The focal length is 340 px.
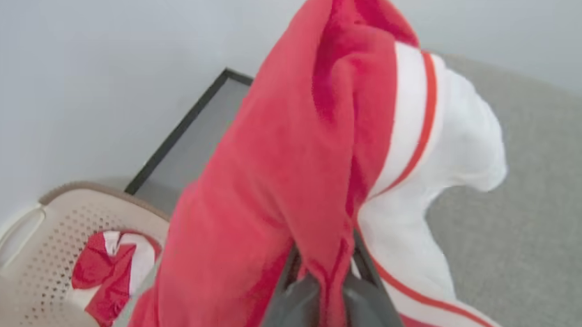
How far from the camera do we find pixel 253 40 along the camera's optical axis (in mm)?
662

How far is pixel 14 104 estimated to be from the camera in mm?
468

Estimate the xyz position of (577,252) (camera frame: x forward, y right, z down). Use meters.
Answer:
(0.200, 0.191, 0.059)

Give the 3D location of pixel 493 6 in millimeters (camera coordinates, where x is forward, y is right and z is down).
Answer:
(361, 226, -177)

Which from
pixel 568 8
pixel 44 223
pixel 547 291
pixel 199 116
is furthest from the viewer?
pixel 199 116

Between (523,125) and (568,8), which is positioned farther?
(568,8)

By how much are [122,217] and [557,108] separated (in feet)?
2.086

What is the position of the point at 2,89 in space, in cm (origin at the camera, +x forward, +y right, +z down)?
(44.9, -35.3, -9.1)

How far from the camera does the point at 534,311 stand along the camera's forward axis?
18.9 centimetres

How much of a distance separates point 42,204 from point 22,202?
2.5cm

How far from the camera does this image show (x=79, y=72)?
0.513 metres

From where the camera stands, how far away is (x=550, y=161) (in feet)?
0.785

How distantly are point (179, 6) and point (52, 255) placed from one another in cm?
45.0

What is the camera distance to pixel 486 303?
197mm

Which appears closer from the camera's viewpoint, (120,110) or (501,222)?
(501,222)

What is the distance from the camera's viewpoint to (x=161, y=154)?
0.716 metres

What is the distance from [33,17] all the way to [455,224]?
20.40 inches

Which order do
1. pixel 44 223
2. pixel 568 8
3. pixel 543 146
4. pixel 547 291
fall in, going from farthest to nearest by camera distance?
1. pixel 44 223
2. pixel 568 8
3. pixel 543 146
4. pixel 547 291

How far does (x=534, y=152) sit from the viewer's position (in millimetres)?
246

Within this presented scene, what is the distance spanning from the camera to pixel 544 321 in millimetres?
184

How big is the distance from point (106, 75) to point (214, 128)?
0.248 m

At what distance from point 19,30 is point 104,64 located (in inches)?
4.50

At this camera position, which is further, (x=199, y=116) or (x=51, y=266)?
(x=199, y=116)
